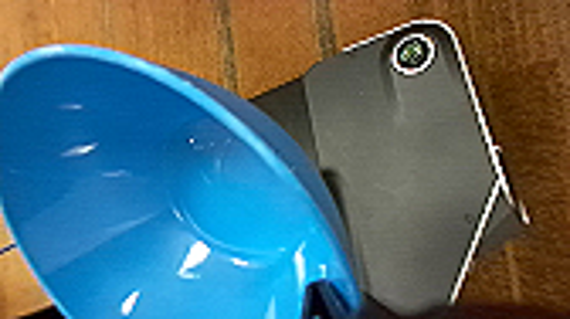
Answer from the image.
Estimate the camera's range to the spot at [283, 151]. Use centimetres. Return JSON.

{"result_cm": 10.0}

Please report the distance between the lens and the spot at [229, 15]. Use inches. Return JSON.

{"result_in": 37.6}

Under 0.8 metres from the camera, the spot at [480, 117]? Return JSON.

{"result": true}

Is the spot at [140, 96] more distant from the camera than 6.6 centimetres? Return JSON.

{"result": true}

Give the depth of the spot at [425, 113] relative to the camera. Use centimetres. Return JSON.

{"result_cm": 42.1}

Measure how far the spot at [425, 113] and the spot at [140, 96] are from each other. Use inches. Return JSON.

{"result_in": 15.2}

